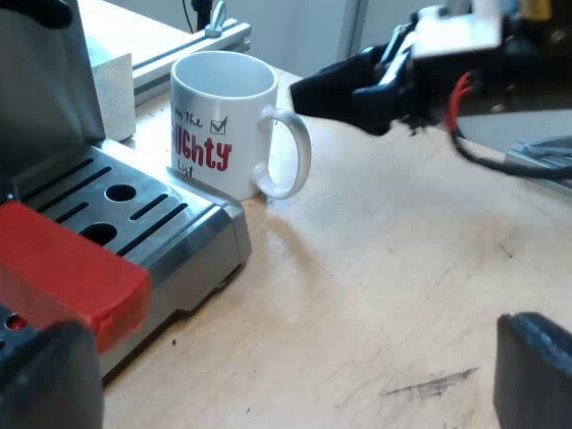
For the spot at (197,191) versus the spot at (395,100), the deeper object is the spot at (197,191).
The distance from the camera to the spot at (502,229) comes out to 51.0 cm.
The depth at the spot at (569,151) is 59.8 cm.
The 3D distance between the spot at (403,374) and the spot at (502,229) comes to 19.0 cm.
The distance of the spot at (197,191) from the spot at (474,356) is about 21.0 cm.
The spot at (193,106) is farther from the camera than the spot at (403,374) by 6.8 cm.
The camera is separated from the spot at (474,356) by 39.7 cm.
The real-world distance between the spot at (193,106) and the spot at (395,100) is approximately 16.1 cm.
